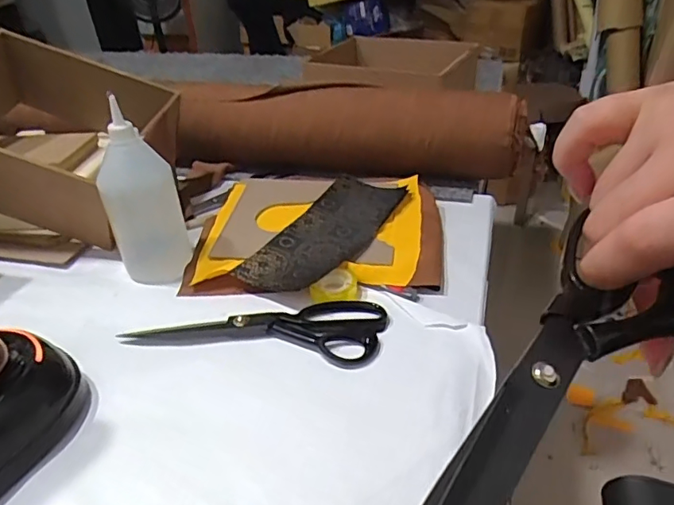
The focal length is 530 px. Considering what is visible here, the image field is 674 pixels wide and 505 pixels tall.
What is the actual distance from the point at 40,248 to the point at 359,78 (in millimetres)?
544

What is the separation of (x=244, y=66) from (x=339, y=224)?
0.93 m

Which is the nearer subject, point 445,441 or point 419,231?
point 445,441

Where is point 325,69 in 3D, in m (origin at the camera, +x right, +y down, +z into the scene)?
(-0.019, -0.309, 0.899)

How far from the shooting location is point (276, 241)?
0.61 m

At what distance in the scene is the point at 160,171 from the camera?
0.57 metres

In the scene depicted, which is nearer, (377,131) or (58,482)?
(58,482)

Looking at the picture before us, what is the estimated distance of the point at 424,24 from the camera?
214.3 centimetres

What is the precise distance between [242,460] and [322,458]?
60mm

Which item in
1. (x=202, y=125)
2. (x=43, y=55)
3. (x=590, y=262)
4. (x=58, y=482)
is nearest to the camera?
(x=590, y=262)

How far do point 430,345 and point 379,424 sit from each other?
0.10 m

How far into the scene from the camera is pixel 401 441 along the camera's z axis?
405 millimetres

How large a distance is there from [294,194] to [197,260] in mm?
184

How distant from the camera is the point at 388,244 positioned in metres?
0.61

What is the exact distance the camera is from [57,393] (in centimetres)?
45.7

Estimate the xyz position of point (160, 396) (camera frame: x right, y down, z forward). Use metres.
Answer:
(-0.151, 0.123, 0.456)

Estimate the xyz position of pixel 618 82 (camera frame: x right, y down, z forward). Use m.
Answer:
(0.977, -0.588, 1.848)

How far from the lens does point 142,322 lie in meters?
0.53

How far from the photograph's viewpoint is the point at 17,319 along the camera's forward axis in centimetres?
54.7

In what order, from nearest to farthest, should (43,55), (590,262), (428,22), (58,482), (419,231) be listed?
(590,262) < (58,482) < (419,231) < (43,55) < (428,22)

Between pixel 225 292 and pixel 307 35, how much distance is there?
1894 mm

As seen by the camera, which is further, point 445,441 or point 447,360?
point 447,360

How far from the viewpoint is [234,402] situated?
0.44 metres
